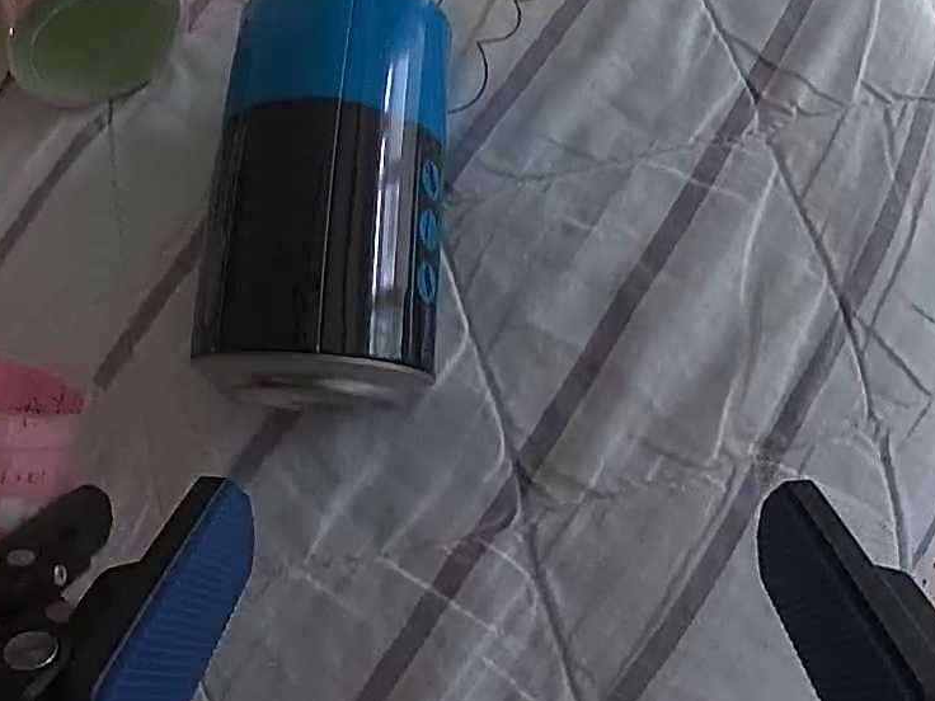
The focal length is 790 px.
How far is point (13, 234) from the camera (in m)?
0.246
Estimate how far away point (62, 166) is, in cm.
25.3
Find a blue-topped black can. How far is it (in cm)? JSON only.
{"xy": [328, 172], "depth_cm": 18.4}
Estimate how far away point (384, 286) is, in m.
0.184
